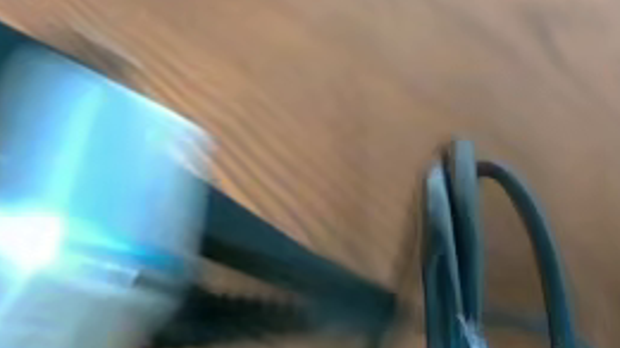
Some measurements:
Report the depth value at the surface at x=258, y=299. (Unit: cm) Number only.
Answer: 24
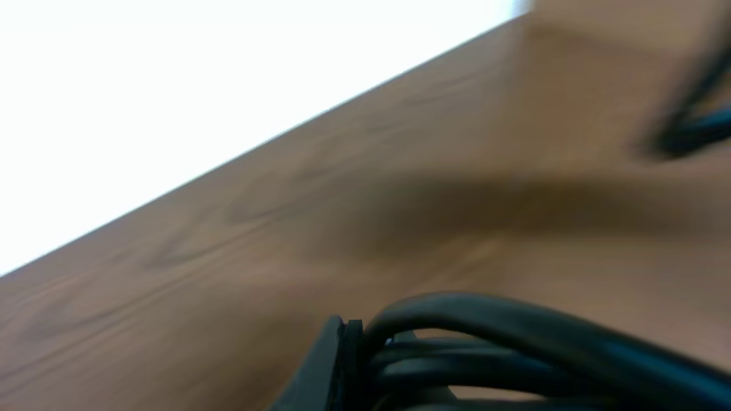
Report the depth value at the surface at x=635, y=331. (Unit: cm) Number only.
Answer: 32
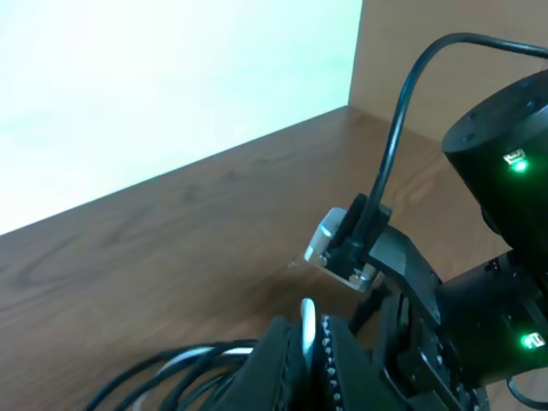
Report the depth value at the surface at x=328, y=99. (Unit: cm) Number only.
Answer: 91
